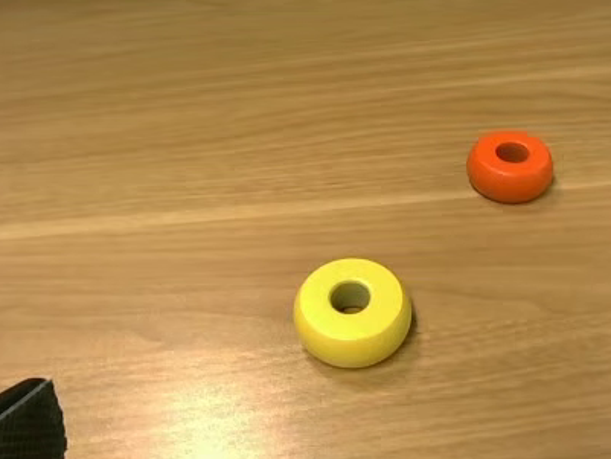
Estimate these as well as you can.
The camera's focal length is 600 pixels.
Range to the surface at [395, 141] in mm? approximately 345 millimetres
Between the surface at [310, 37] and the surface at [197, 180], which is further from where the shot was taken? the surface at [310, 37]
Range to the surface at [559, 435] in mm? approximately 212 millimetres
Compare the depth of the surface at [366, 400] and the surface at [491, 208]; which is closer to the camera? the surface at [366, 400]
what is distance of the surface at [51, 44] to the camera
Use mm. approximately 478 millimetres
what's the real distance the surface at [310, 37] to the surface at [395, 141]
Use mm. approximately 146 millimetres
